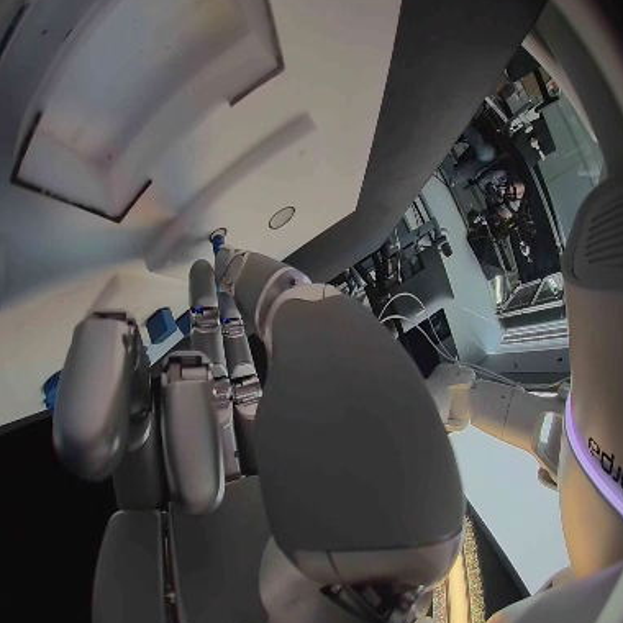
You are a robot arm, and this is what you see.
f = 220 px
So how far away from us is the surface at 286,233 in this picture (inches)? 8 inches
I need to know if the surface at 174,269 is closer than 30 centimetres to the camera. Yes
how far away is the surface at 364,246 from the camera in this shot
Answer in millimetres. 524 millimetres
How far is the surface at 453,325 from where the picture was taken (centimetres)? 275 centimetres
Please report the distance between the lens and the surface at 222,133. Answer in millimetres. 78 millimetres
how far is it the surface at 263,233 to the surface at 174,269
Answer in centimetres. 7 centimetres
